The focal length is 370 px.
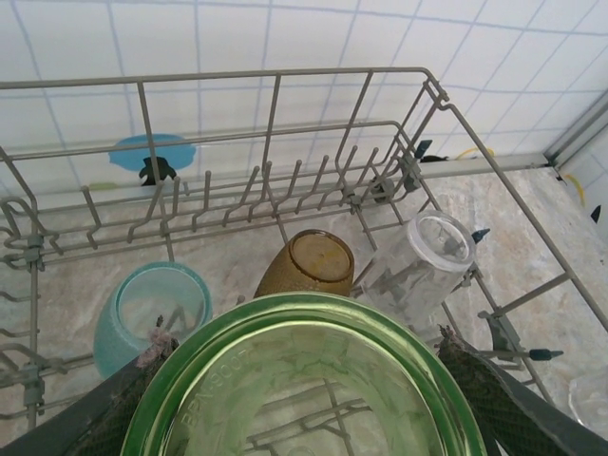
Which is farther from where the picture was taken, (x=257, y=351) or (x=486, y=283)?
(x=486, y=283)

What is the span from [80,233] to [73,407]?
1.170 feet

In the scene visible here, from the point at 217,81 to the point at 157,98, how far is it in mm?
59

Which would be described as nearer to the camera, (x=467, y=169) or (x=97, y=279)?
(x=97, y=279)

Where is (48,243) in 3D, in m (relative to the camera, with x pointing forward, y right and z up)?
(0.347, -0.239, -0.013)

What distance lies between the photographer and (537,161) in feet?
1.999

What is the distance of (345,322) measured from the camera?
0.095 meters

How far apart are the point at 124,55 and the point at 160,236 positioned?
0.171 m

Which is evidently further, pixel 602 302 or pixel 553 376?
pixel 602 302

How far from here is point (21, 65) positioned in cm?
29.5

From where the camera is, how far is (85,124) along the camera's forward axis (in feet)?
1.167

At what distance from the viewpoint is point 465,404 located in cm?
7.9

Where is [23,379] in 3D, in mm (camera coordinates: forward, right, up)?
(262, -199, -106)

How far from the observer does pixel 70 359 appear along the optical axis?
0.954ft

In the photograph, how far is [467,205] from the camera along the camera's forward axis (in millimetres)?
500

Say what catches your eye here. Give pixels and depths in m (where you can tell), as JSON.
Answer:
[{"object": "teal cup", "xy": [153, 314], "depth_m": 0.203}, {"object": "amber cup", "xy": [308, 266], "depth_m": 0.253}, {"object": "green cup", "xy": [304, 380]}, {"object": "clear cup", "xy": [423, 252]}]

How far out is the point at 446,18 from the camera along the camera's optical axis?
365mm

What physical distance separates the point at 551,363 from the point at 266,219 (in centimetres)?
34.6
